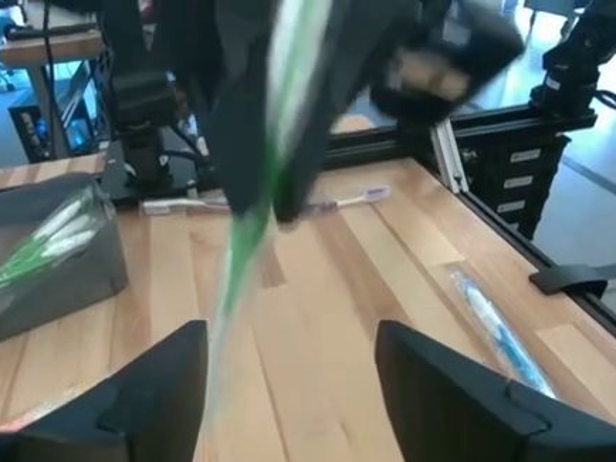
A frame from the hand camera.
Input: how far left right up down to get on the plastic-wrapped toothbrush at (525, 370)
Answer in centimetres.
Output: Right by 18.2 cm; down by 13.1 cm
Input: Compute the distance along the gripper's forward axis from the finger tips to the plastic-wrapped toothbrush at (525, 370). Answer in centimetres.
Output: About 18.7 cm
